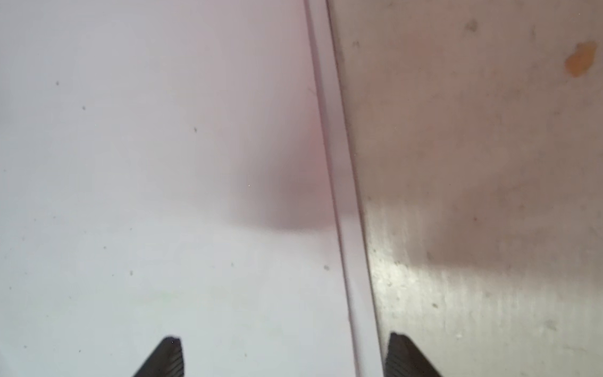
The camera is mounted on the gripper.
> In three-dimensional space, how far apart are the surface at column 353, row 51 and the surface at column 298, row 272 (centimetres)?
7.3
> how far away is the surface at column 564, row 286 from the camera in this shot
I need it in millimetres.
112
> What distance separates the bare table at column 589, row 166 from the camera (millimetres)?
99
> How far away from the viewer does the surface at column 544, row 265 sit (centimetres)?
11.1
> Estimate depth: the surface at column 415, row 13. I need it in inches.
3.8
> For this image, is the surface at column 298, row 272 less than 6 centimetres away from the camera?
no
